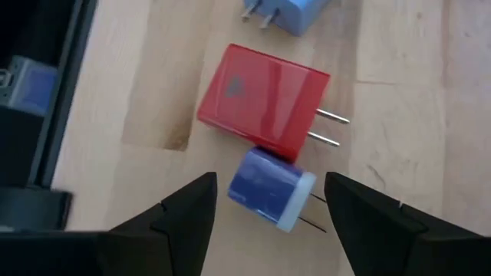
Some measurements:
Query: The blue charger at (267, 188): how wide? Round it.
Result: About 3 centimetres across.
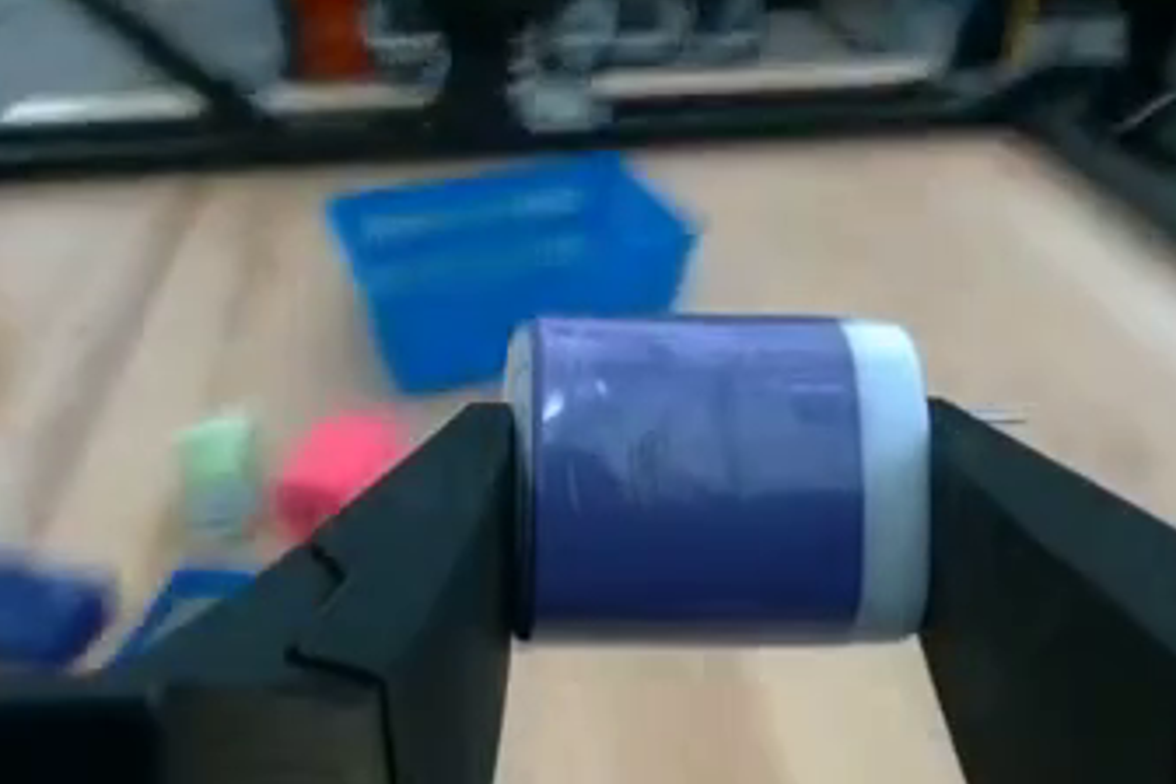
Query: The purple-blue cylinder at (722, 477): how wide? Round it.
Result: About 3 centimetres across.
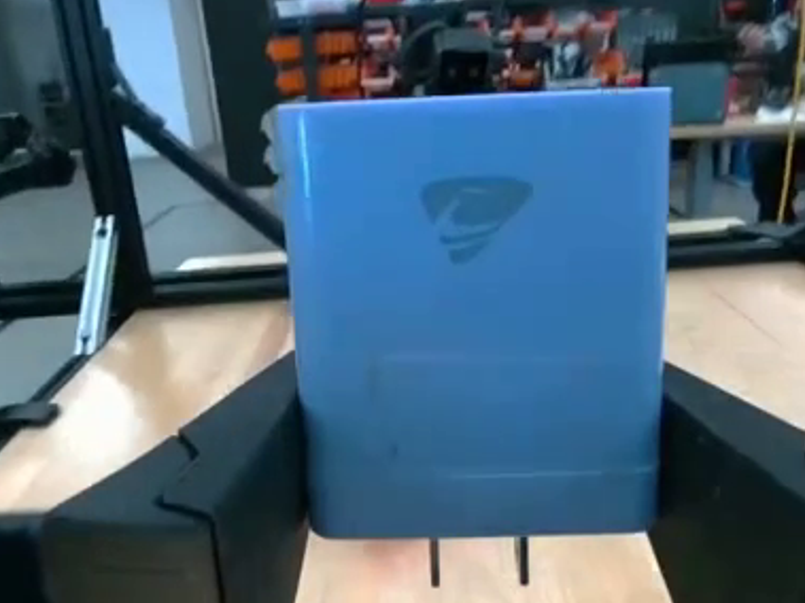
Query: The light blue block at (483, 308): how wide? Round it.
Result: About 4 centimetres across.
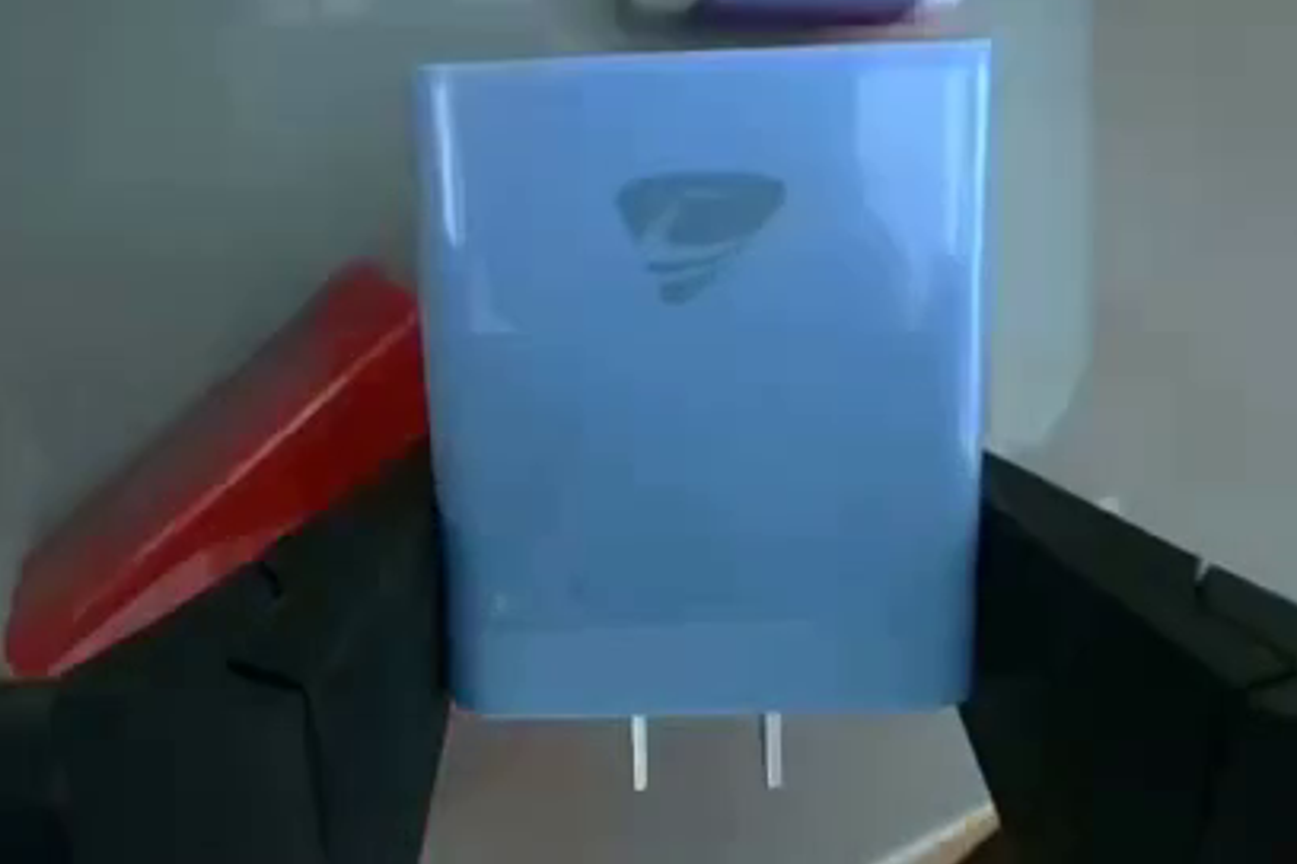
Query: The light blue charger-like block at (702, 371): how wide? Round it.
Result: About 4 centimetres across.
